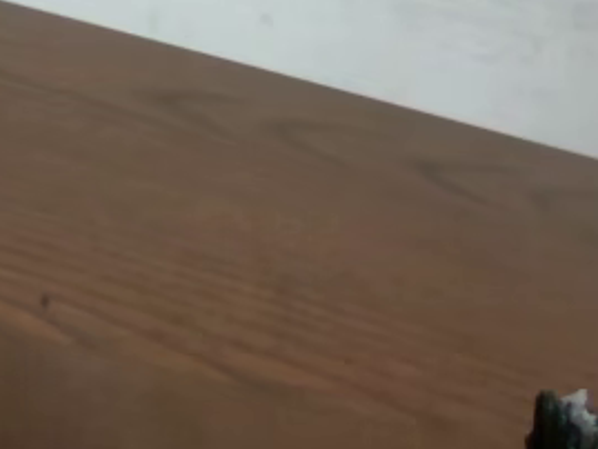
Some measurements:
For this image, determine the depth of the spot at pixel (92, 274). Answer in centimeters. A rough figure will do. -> 35 centimeters from the camera.
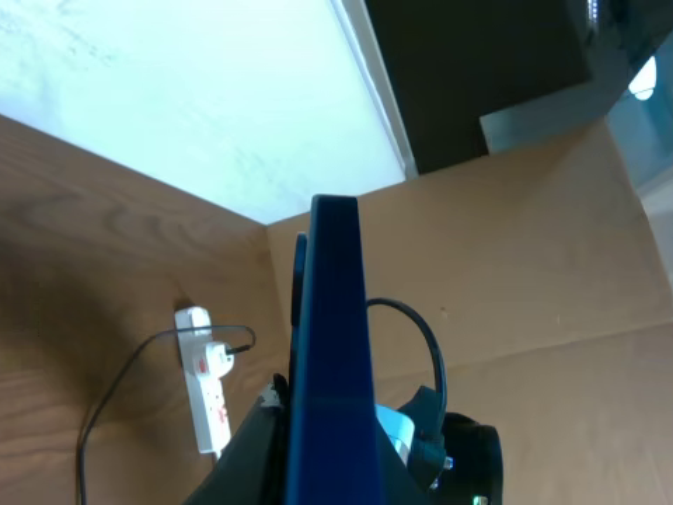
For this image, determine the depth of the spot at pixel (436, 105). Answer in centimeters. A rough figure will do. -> 90 centimeters from the camera.
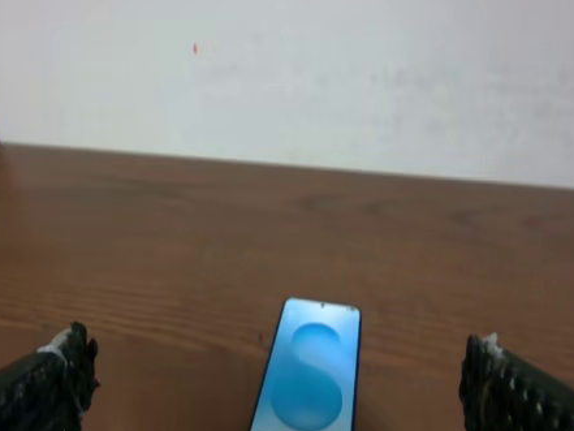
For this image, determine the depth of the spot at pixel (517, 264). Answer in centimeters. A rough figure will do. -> 48 centimeters from the camera.
